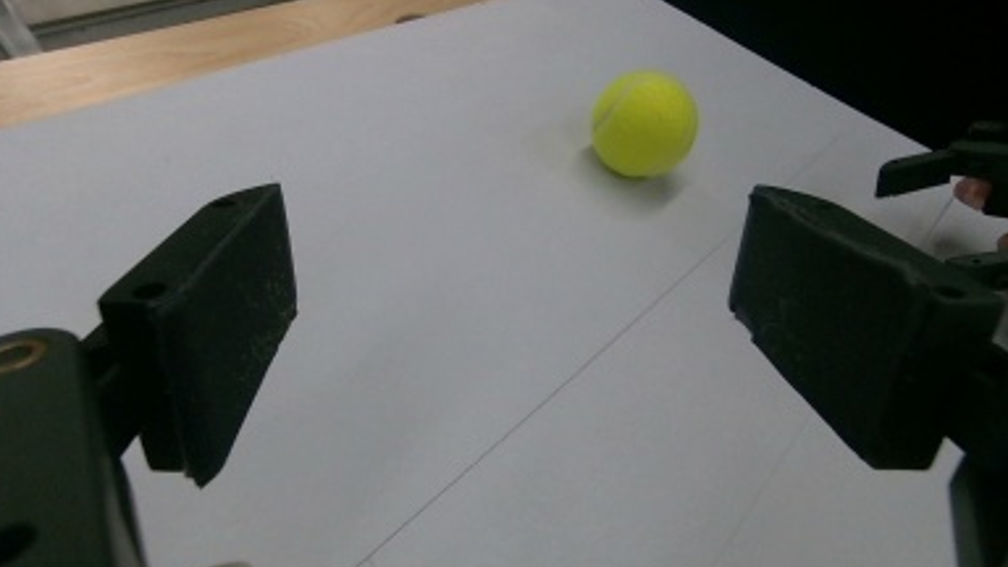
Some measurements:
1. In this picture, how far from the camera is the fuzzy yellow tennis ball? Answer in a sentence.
The image puts the fuzzy yellow tennis ball at a depth of 0.337 meters.
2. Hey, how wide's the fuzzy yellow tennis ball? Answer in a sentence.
Measured across, the fuzzy yellow tennis ball comes to 0.061 meters.
